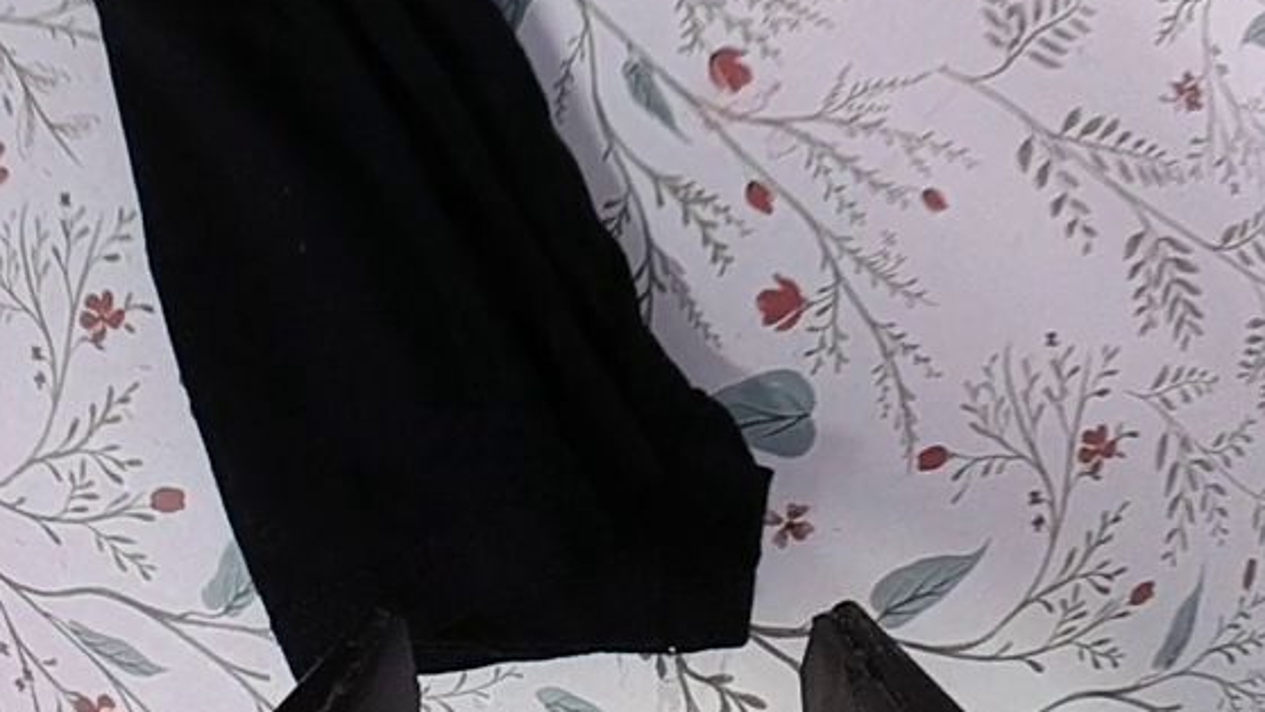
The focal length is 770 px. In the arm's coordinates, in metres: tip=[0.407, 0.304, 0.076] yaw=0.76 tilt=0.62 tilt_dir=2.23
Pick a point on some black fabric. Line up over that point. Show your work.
Black fabric: at (456, 438)
Where the gripper would land: (589, 554)
Offset right in the picture ≈ -0.026 m
Offset up in the picture ≈ 0.025 m
Picture right, in the arm's axes = (cos(yaw), sin(yaw)) = (cos(0.76), sin(0.76)) = (0.725, 0.689)
Picture up, in the arm's axes = (-sin(yaw), cos(yaw)) = (-0.689, 0.725)
Move = offset right · picture right + offset up · picture up = -0.026 · (0.725, 0.689) + 0.025 · (-0.689, 0.725) = (-0.036, 0.000) m
Goal = tip + move = (0.407, 0.304) + (-0.036, 0.000) = (0.371, 0.304) m
Length of the move = √((-0.036)² + 0.000²) = 0.036 m
Lined up before moving (within 0.02 m)? 0.036 ≥ 0.02, so no
